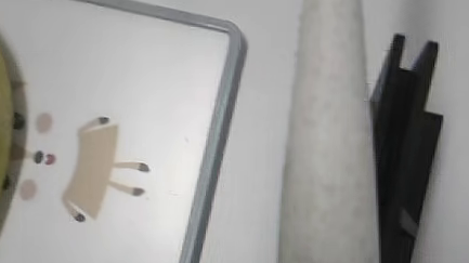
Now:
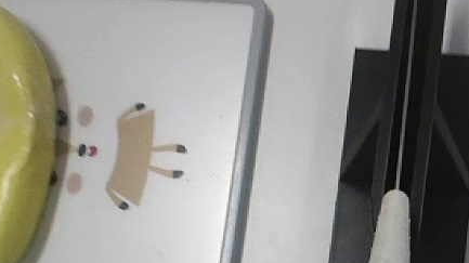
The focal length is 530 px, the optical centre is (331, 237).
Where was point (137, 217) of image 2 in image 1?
[92, 229]
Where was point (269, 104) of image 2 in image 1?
[234, 133]
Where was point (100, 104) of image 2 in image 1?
[61, 112]
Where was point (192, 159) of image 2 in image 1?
[154, 179]
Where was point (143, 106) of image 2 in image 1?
[107, 120]
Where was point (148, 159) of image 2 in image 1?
[109, 174]
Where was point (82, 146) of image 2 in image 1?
[39, 153]
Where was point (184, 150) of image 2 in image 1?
[147, 170]
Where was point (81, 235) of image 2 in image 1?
[34, 242]
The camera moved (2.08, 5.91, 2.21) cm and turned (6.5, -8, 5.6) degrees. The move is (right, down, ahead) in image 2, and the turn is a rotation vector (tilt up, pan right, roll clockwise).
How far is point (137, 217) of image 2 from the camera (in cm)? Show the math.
In image 1: (92, 229)
Lens distortion: small
Without the rotation = (92, 229) rotated by (-6.5, 8, -5.6) degrees = (178, 307)
Disparity in y = 307 - 217 = 90 px
Pixels from centre = 307 - 237 = 70 px
Depth = (focal length * move down - pixels from centre * move ahead) / disparity = (530 * 5.91 - 70 * 2.21) / 90 = (3132.3 - 154.7) / 90 = 2977.6 / 90 = 33.1 cm
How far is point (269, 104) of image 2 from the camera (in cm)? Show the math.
In image 1: (234, 133)
Lens distortion: small
Without the rotation = (234, 133) rotated by (-6.5, 8, -5.6) degrees = (303, 202)
Disparity in y = 202 - 104 = 98 px
Pixels from centre = 202 - 237 = -35 px
Depth = (focal length * move down - pixels from centre * move ahead) / disparity = (530 * 5.91 - (-35) * 2.21) / 98 = (3132.3 - (-77.35)) / 98 = 3209.65 / 98 = 32.8 cm
